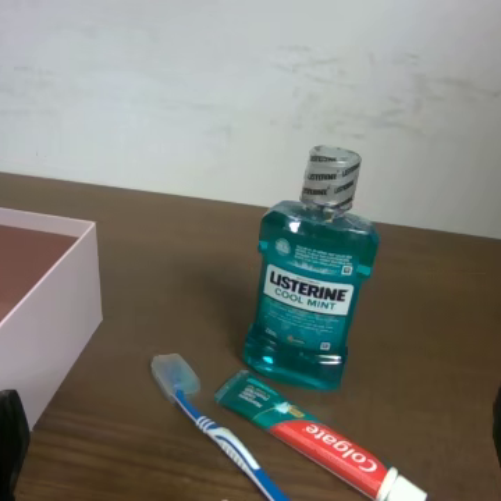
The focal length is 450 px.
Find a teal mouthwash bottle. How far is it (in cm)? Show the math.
Position in the image: (317, 238)
Edges: (258, 251), (365, 278)
Apparent size = sqrt((365 - 258)^2 + (278 - 251)^2) = 110 px
Real size ≈ 7.2 cm
Distance from the camera = focal length * real size / apparent size = 450 * 7.2 / 110 = 29.5 cm
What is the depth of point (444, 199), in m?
0.602
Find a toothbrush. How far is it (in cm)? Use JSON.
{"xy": [171, 370], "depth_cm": 32.8}
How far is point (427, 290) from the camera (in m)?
0.483
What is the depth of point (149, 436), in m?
0.288
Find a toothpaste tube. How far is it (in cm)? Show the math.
Position in the image: (369, 472)
Edges: (312, 459), (330, 430)
Apparent size = sqrt((330 - 312)^2 + (459 - 430)^2) = 34 px
Real size ≈ 2.1 cm
Distance from the camera = focal length * real size / apparent size = 450 * 2.1 / 34 = 27.8 cm
